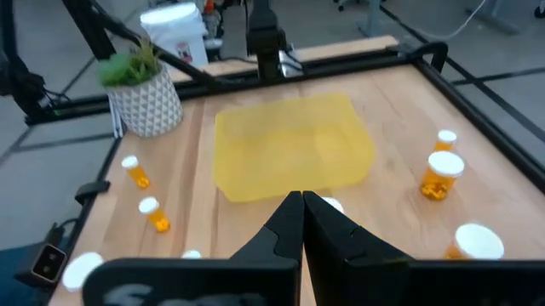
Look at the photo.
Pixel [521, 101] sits 1.79m from the camera.
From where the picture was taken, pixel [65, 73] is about 2.84m away.
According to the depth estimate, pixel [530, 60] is 2.11m from the camera.
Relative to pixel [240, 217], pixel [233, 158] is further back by 0.10m.
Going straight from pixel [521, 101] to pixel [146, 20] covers 2.62m.
